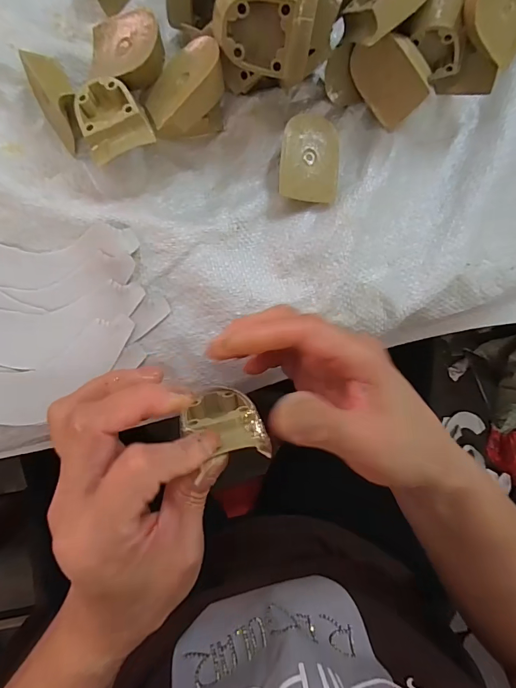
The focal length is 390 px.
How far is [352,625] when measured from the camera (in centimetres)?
24.2

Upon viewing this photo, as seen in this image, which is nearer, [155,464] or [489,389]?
[155,464]

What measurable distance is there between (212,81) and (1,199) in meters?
0.152

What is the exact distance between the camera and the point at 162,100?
25.0 centimetres

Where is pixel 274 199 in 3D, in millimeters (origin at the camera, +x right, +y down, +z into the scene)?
(12, -103, 279)

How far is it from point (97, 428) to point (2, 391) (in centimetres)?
13.4

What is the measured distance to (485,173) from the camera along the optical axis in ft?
0.952

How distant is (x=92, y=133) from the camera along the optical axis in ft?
0.765

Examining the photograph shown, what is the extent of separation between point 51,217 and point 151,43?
0.399 ft

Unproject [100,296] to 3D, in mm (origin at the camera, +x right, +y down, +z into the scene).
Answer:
(-102, -31, 252)

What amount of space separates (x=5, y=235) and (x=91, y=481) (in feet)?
0.608

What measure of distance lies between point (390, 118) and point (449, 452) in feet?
0.753

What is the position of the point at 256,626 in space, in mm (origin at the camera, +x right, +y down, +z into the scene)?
(-1, 170, 236)

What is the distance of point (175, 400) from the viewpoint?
169 millimetres

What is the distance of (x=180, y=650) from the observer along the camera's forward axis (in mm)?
239

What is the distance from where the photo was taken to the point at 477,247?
0.949 ft

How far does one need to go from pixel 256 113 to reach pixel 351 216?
102mm

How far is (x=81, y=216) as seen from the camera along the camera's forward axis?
0.250 m

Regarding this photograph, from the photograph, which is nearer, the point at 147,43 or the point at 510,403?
the point at 147,43

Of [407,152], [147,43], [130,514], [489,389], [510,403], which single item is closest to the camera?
[130,514]

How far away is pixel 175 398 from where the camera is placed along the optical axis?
0.170 m

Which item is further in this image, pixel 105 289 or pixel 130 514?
pixel 105 289

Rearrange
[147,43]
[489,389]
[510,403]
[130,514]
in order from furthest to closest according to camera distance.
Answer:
[489,389]
[510,403]
[147,43]
[130,514]
